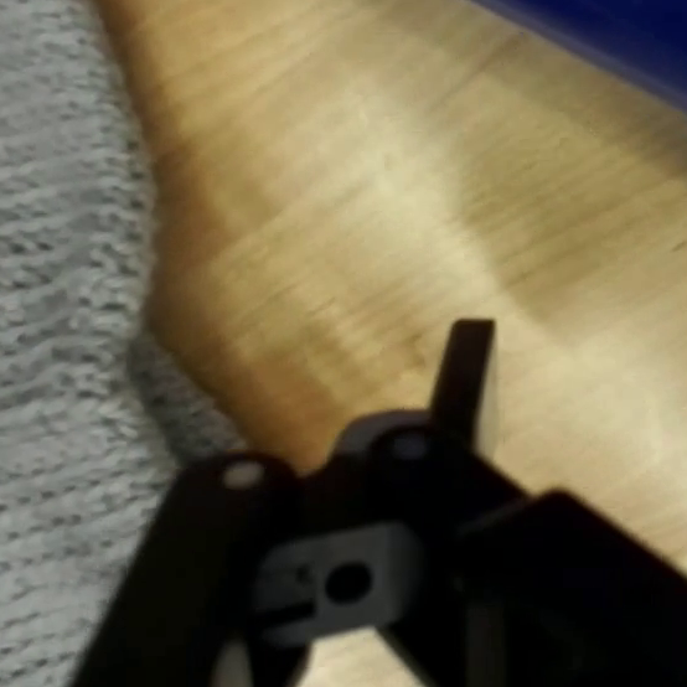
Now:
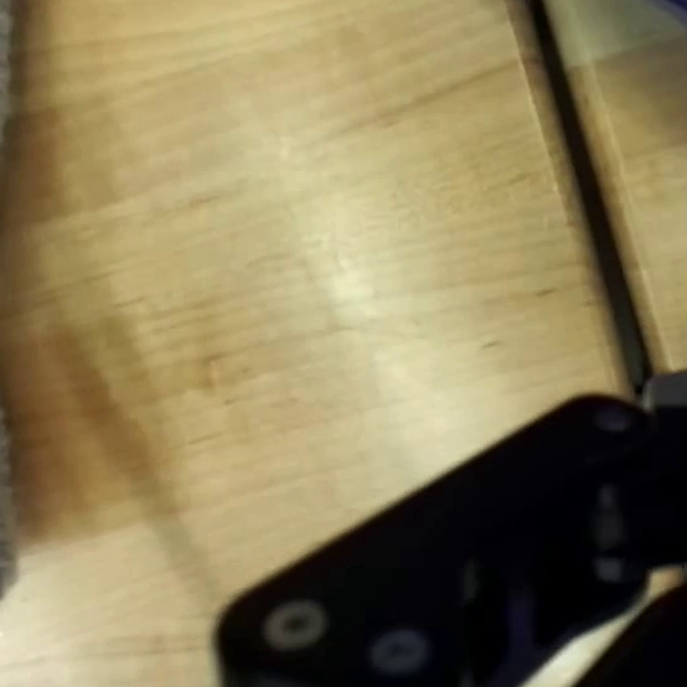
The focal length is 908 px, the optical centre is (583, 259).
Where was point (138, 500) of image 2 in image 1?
hidden
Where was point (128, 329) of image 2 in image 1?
[329, 331]
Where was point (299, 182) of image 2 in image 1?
[444, 140]
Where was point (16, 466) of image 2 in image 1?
hidden
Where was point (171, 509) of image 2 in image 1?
hidden
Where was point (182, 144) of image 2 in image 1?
[319, 138]
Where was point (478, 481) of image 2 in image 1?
on the gripper
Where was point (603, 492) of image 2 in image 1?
on the gripper
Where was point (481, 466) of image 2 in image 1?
on the gripper
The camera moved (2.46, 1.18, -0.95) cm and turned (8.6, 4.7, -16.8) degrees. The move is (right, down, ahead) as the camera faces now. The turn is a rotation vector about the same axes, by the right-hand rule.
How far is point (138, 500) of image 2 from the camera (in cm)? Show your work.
In image 1: hidden, so can't triangulate
Depth by eye: about 23.4 cm
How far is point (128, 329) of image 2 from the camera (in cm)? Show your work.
In image 1: (329, 331)
Lens distortion: small
Corrected for the turn = (329, 331) rotated by (-8.6, -4.7, 16.8) degrees = (211, 381)
Parallax in x = 211 - 128 = 83 px
Pixels from centre = 211 - 583 = -372 px
Depth = (focal length * move right - pixels from centre * move ahead) / parallax = (908 * 2.46 - (-372) * (-0.95)) / 83 = (2233.68 - 353.4) / 83 = 1880.28 / 83 = 22.7 cm
